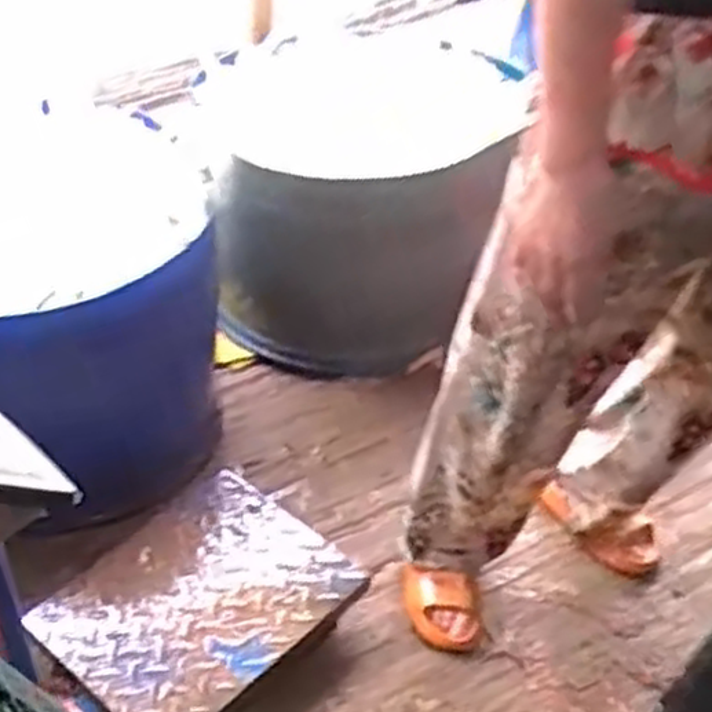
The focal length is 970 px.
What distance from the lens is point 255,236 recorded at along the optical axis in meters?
1.71

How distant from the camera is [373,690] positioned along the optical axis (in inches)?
51.02

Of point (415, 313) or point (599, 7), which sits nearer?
point (599, 7)

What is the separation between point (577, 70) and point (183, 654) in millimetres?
787

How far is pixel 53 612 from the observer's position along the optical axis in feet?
3.98

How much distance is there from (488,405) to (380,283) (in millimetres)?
631

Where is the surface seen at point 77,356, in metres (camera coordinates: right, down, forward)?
(-0.381, -0.003, 1.308)

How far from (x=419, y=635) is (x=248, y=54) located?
3.701ft

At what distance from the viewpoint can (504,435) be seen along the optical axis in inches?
47.20

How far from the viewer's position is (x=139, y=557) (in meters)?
1.27

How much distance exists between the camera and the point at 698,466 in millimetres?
1634

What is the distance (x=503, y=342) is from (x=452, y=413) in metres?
0.14

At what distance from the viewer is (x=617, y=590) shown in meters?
1.45

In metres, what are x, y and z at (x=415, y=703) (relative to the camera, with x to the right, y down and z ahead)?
(0.084, 0.470, 1.292)

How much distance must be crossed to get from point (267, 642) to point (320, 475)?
396 millimetres

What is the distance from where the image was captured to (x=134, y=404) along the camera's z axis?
4.859 ft

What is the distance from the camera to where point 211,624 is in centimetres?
123.1

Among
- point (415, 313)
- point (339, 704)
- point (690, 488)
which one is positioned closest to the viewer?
point (339, 704)

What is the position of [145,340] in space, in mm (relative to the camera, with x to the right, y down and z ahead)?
(-292, -22, 1337)

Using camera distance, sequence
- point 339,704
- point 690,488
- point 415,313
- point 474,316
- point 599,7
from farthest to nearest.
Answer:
point 415,313
point 690,488
point 339,704
point 474,316
point 599,7

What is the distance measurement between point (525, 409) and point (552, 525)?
1.280 ft

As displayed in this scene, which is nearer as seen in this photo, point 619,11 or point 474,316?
point 619,11

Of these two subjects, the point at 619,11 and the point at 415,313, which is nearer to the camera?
the point at 619,11
